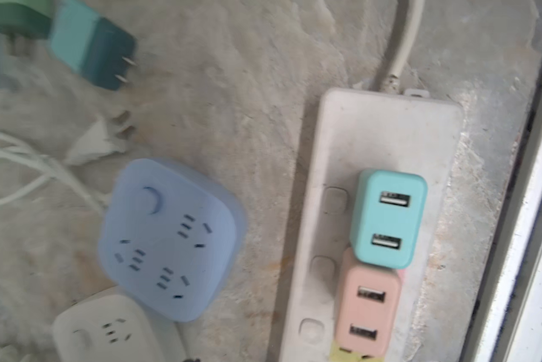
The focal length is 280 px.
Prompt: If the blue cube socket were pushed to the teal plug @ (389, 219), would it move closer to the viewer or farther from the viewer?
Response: closer

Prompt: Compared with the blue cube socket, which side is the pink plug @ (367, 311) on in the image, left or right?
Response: right

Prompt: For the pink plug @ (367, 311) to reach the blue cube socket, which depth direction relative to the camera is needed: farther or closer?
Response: farther

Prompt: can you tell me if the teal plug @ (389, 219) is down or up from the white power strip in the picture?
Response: down

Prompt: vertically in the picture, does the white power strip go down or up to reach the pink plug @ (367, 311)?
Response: down

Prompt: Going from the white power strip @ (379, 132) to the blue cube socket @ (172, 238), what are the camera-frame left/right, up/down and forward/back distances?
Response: 13.2 cm to the left; 6.0 cm down; 3.9 cm forward

